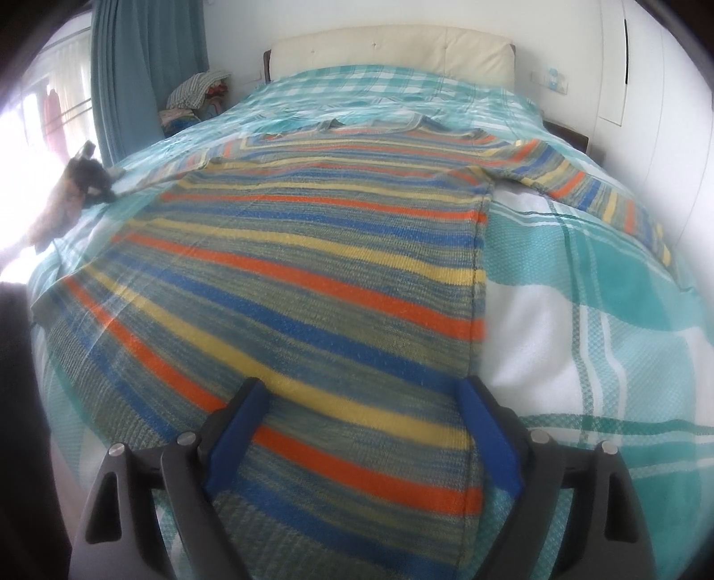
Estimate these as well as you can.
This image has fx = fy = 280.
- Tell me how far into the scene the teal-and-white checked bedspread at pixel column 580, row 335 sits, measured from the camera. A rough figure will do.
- The camera is 10 cm from the teal-and-white checked bedspread at pixel column 580, row 335.
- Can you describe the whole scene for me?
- A striped long-sleeved knit top is spread out on a bed in a bright bedroom. The bed has a checked cover and a pale headboard, with a curtain and window on the left and white cupboard doors on the right. Gripper jaws are visible at the bottom of the view.
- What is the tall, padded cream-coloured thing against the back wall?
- It is the headboard of the bed.
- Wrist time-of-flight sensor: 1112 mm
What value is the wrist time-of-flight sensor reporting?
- The wrist time-of-flight sensor is reporting 1112 mm.
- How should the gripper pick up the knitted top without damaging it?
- Pinch the hem gently and lift slowly.
